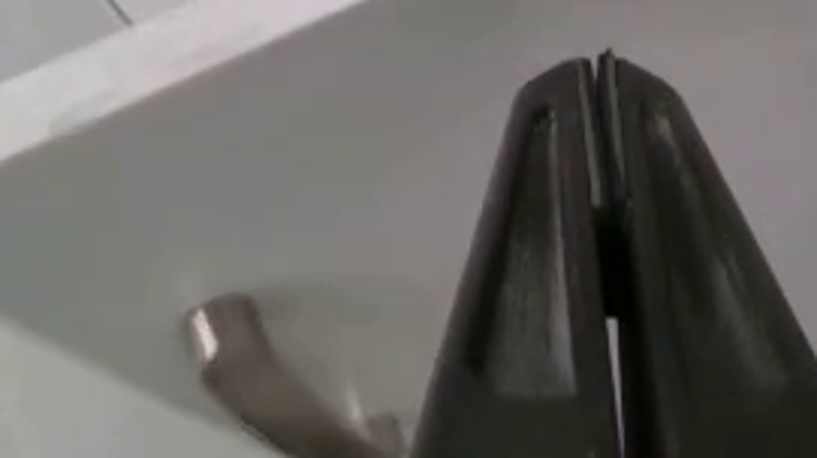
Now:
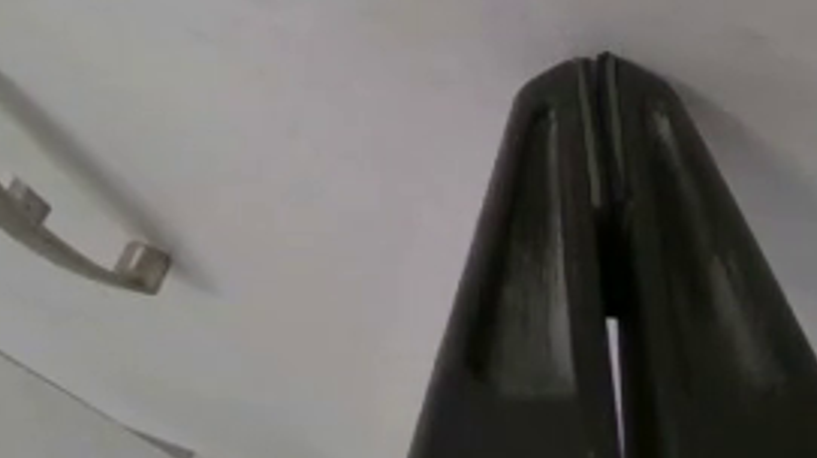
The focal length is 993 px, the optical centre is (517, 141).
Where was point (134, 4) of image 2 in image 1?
out of view
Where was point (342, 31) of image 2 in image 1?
out of view
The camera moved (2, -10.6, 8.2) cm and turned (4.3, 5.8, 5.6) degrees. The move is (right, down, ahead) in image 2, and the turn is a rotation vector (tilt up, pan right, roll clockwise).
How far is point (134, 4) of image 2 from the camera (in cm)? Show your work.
Match in image 1: out of view, so can't triangulate
Depth: about 16.2 cm
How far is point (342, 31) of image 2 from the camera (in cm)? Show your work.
Match in image 1: out of view, so can't triangulate
Depth: about 14.9 cm
